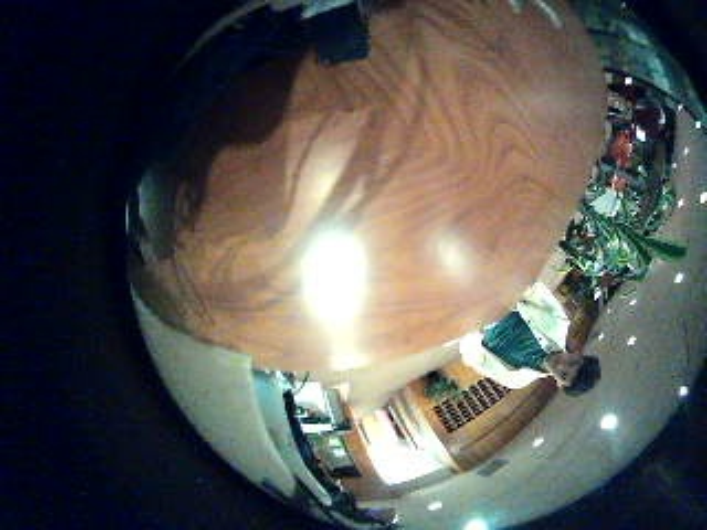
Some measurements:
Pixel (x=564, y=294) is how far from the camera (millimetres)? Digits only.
5354
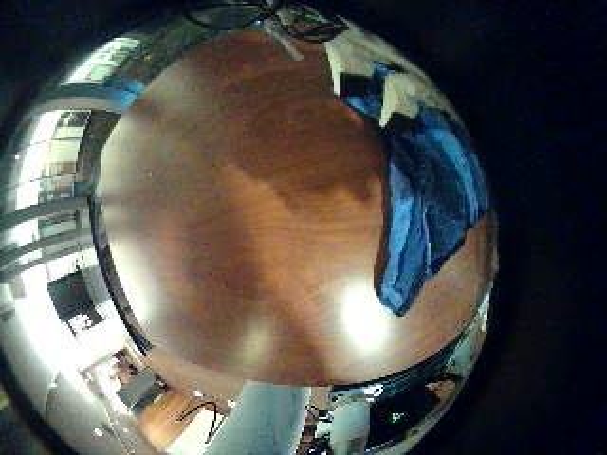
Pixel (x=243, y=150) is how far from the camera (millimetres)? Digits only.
110
